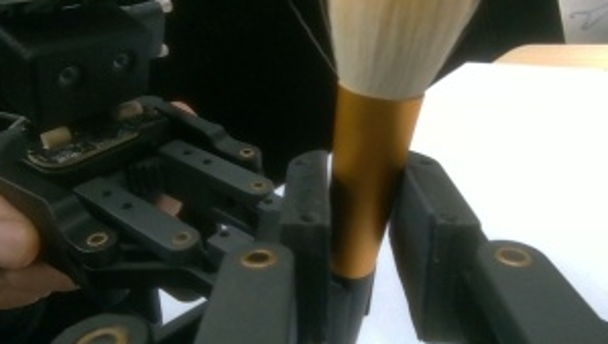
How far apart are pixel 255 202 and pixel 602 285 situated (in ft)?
0.704

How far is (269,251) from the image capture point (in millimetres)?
70

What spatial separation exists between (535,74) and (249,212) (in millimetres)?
445

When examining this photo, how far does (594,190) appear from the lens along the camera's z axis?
304mm

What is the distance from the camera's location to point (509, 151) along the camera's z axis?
38.6cm

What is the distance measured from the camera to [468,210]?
0.076m

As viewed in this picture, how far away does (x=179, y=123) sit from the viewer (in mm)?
176

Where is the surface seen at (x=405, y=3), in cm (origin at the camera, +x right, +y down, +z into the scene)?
(1.6, -2.7, 6.9)

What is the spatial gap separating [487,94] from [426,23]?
1.525 ft

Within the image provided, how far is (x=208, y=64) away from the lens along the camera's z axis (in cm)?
108.3

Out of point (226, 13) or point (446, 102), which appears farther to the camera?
point (226, 13)

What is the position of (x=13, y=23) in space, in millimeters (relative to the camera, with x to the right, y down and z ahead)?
(-90, -46, 137)

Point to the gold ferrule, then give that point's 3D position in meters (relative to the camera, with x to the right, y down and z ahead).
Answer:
(373, 178), at (0.014, 0.001, 0.089)

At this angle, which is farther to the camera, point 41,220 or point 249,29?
point 249,29

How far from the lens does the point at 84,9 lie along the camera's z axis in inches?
6.02

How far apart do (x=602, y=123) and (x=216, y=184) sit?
0.350 meters

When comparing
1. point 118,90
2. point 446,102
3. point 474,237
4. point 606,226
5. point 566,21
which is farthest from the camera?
point 566,21

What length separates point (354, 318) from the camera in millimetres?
117
